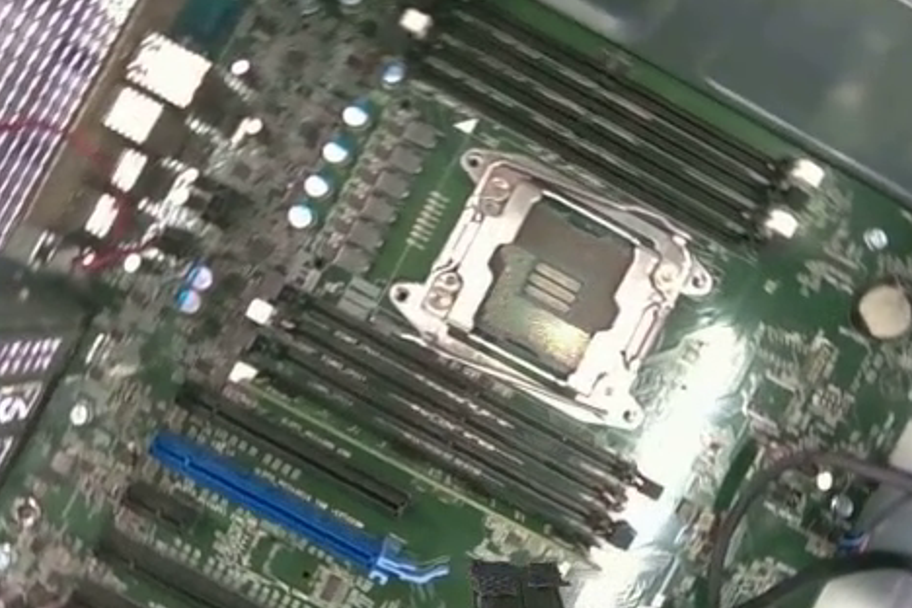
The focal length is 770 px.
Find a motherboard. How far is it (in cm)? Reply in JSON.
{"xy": [495, 297], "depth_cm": 28.3}
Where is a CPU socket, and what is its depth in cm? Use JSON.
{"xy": [556, 281], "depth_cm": 28.5}
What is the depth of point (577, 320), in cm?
28.3
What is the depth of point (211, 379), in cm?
28.2
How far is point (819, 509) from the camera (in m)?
0.287
